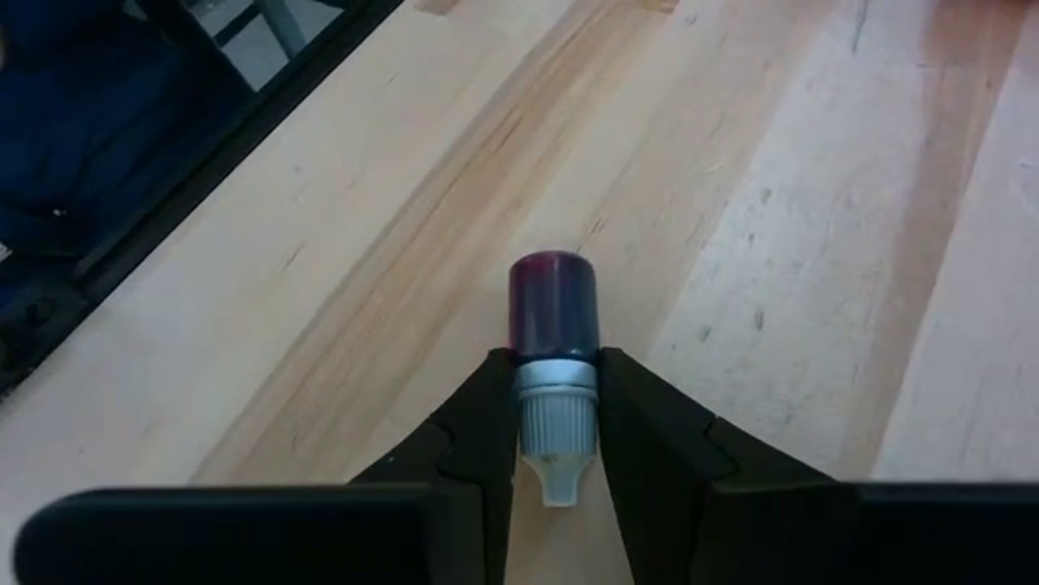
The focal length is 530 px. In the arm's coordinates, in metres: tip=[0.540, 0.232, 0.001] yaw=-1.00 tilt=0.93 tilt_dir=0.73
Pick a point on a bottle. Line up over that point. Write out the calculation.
Bottle: pixel (554, 351)
Where the gripper would land: (566, 379)
Error right in the image ≈ 0.000 m
Error up in the image ≈ 0.001 m
Image right, in the arm's axes = (cos(yaw), sin(yaw)) = (cos(-1.00), sin(-1.00)) = (0.540, -0.841)
Image up, in the arm's axes = (-sin(yaw), cos(yaw)) = (0.841, 0.540)
Move = error right × image right + error up × image up = 0.000 × (0.540, -0.841) + 0.001 × (0.841, 0.540) = (0.001, 0.001) m
Goal = tip + move = (0.540, 0.232) + (0.001, 0.001) = (0.541, 0.233) m
Distance to move = √(0.001² + 0.001²) = 0.001 m
Already lined up (within 0.02 m)? 0.001 < 0.02, so yes
